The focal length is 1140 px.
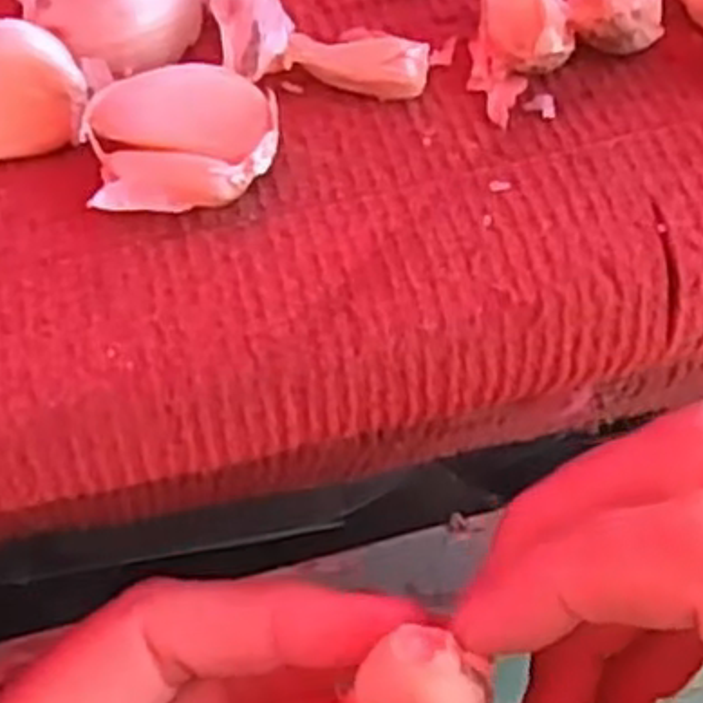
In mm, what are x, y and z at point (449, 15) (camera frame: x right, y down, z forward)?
(20, -68, 229)

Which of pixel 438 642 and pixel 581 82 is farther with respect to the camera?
pixel 581 82

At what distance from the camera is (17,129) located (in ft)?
0.658

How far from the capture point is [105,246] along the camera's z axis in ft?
0.632

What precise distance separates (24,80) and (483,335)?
0.091m

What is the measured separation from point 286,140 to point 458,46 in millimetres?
40

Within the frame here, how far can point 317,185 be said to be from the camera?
0.201m

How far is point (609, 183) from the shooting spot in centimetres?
20.1

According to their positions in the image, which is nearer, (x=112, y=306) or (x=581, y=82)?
(x=112, y=306)

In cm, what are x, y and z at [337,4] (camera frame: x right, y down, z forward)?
(-0.3, -7.1, 23.2)

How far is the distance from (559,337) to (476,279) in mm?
18

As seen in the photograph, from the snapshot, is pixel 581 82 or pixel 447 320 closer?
pixel 447 320

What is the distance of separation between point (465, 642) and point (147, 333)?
72 mm

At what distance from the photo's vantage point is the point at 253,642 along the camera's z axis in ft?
0.657

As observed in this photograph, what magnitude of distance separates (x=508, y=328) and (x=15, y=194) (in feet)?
0.292

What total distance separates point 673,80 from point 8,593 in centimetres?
49.9

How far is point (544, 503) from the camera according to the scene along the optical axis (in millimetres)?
191

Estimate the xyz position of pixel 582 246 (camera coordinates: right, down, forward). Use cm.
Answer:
(4.0, -1.8, 19.4)

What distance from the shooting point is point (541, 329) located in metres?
0.194

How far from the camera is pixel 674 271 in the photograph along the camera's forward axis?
0.642 ft

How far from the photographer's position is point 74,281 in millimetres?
188
